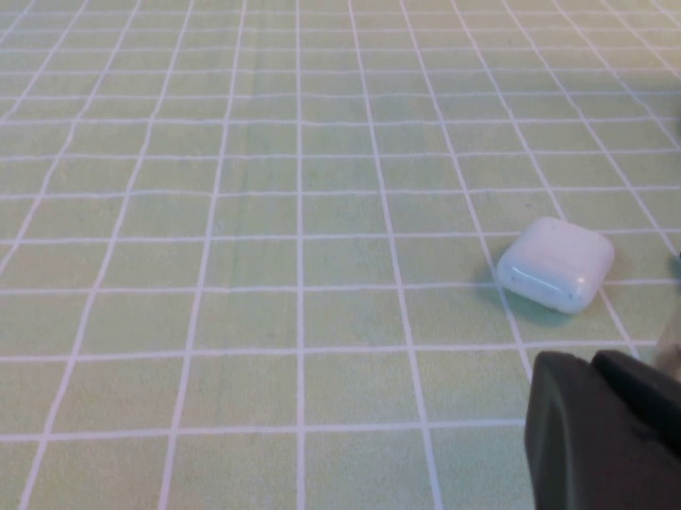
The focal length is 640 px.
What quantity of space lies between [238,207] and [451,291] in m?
0.127

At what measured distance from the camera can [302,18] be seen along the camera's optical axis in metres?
0.555

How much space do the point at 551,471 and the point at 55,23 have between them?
56.5 cm

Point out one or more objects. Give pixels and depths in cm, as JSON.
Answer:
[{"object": "white case", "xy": [555, 265], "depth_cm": 29.3}]

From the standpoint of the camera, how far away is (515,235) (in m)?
0.340

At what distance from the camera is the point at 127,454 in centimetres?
24.1

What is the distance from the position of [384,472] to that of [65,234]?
209 millimetres

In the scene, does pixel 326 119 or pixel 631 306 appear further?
pixel 326 119

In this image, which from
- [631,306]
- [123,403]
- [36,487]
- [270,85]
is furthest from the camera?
[270,85]

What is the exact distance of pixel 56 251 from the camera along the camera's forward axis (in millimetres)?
327

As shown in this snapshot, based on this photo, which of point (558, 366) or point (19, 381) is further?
point (19, 381)

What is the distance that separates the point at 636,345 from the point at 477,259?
83mm

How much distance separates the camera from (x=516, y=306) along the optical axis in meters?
0.301

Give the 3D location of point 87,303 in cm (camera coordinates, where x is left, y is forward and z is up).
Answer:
(11.5, 30.0, -1.8)

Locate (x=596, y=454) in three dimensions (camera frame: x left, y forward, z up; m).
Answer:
(-0.030, 0.075, -0.022)

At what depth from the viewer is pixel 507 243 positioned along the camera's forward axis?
1.100 ft

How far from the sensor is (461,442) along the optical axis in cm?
24.6

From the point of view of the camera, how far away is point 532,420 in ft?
0.379
